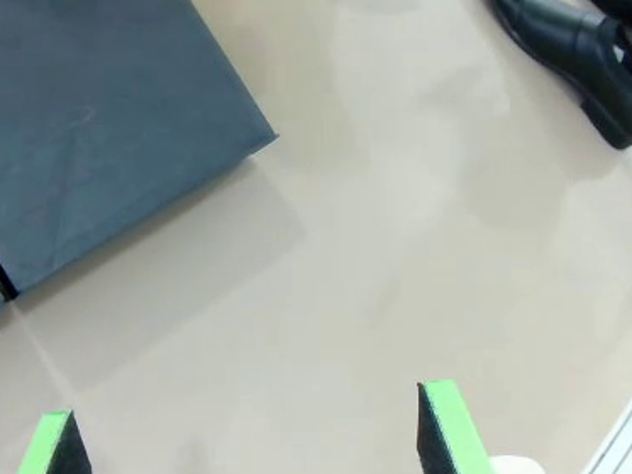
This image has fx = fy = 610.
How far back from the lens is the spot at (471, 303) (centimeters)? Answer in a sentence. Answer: The range from the camera to the spot at (471, 303) is 52 cm.
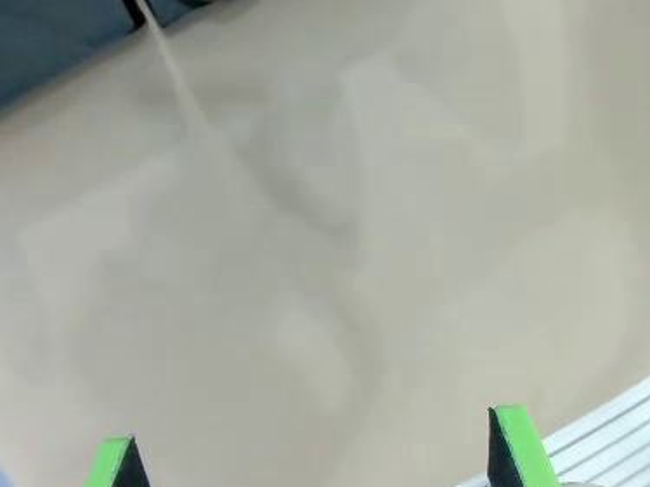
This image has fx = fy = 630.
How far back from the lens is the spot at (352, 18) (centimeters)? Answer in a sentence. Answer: The range from the camera to the spot at (352, 18) is 39 cm.
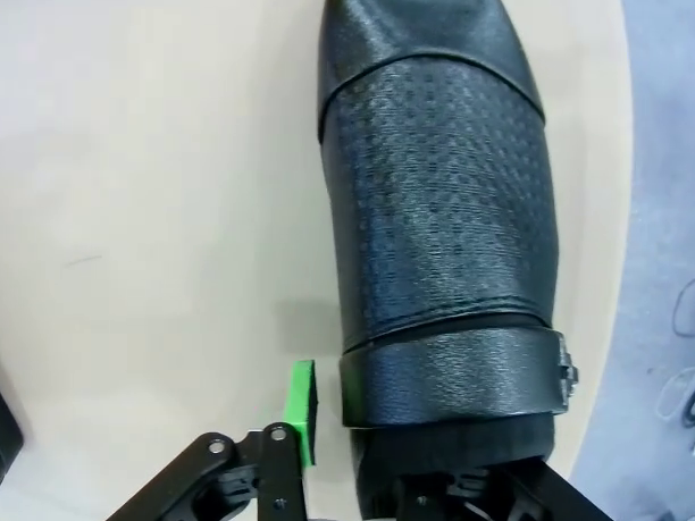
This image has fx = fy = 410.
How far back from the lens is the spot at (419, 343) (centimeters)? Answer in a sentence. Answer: The range from the camera to the spot at (419, 343) is 10 cm.
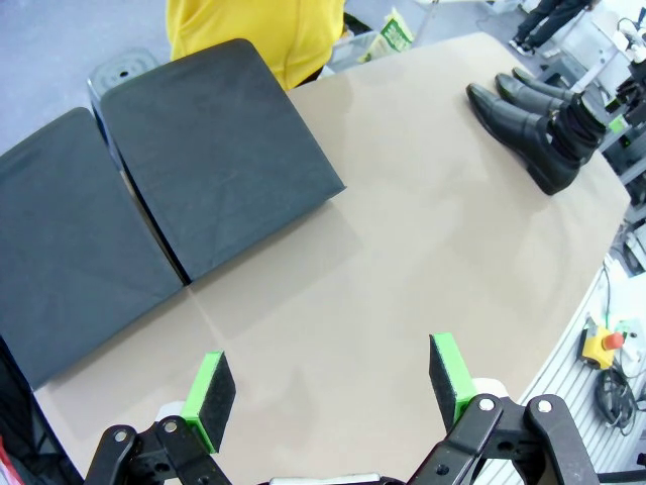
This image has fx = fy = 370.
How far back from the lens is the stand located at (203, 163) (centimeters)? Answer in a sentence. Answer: The range from the camera to the stand located at (203, 163) is 39 cm.
